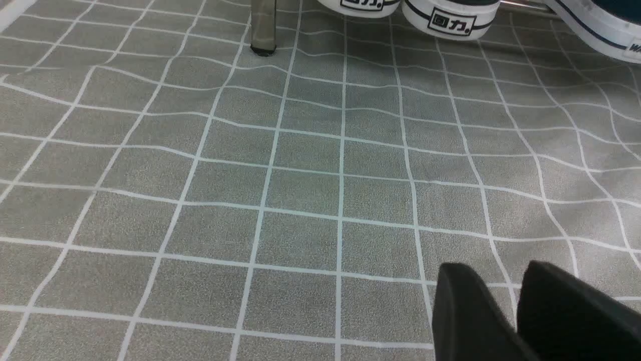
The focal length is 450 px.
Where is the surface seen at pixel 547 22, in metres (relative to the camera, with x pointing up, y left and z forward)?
(0.178, -0.245, 0.495)

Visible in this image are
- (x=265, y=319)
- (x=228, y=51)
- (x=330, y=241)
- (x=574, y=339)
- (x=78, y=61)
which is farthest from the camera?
(x=228, y=51)

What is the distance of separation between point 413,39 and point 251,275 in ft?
0.97

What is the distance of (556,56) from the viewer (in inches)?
17.37

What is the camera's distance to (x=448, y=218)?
0.26m

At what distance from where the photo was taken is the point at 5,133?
252 mm

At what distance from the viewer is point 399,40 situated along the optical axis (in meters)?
0.41

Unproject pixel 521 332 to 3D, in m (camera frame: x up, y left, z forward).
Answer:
(-0.036, -0.050, 0.114)

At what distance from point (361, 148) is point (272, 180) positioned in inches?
2.73

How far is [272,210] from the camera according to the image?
0.24 metres

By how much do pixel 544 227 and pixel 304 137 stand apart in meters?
0.16

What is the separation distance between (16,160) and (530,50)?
0.43 metres

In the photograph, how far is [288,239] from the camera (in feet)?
0.77

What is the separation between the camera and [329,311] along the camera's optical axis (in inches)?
8.22

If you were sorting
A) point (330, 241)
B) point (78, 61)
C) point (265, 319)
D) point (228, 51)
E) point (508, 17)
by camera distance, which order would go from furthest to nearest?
point (508, 17) → point (228, 51) → point (78, 61) → point (330, 241) → point (265, 319)

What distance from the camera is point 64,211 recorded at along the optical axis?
0.22 meters

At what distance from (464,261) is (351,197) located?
0.07m

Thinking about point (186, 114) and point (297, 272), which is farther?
point (186, 114)

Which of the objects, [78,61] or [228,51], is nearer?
[78,61]

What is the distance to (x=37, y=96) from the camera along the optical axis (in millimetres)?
278

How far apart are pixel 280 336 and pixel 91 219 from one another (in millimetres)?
109

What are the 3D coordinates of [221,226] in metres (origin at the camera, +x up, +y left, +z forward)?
(-0.021, 0.052, 0.232)

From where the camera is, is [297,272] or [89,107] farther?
[89,107]
